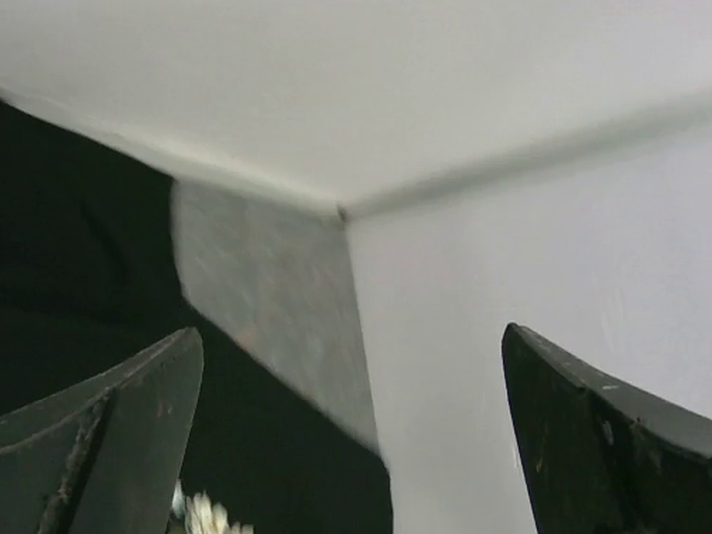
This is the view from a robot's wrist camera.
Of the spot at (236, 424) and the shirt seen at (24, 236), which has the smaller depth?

the shirt seen at (24, 236)

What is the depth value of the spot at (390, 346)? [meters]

0.790 m

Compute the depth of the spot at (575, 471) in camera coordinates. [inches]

3.9 in

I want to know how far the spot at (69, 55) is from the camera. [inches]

13.6 in

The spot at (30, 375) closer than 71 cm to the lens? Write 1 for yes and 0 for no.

1

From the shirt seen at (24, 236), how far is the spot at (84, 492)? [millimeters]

332 mm

